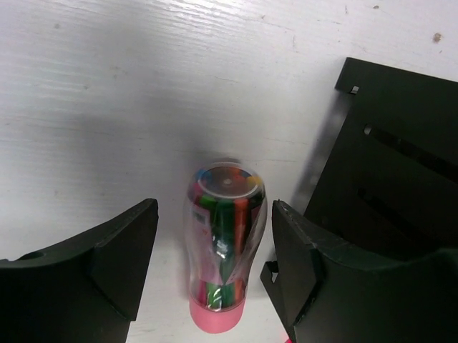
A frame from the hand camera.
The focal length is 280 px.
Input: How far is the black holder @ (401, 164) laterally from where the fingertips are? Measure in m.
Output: right by 0.09 meters
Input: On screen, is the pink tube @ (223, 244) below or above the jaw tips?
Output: below
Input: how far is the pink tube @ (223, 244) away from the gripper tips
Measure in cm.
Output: ~2 centimeters
